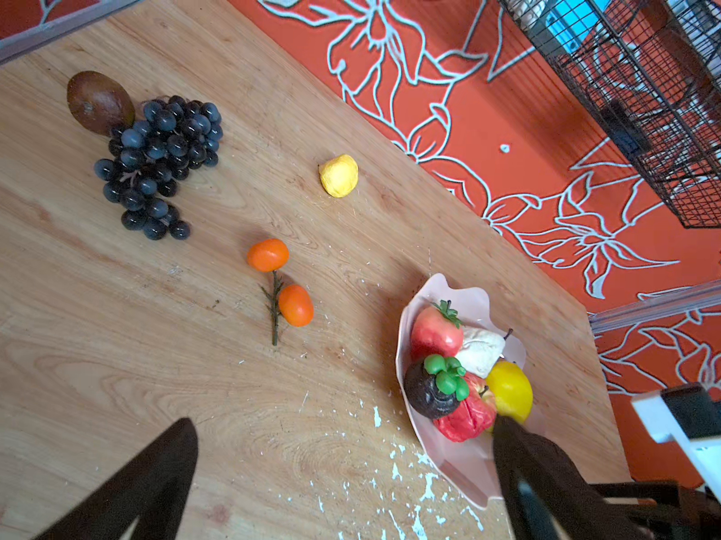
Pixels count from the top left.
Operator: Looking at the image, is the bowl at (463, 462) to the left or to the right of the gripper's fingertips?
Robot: right
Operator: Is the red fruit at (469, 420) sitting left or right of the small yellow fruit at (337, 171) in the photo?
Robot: right
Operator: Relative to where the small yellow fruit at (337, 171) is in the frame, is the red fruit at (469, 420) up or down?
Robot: down
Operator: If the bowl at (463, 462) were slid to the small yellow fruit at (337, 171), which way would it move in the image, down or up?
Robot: up
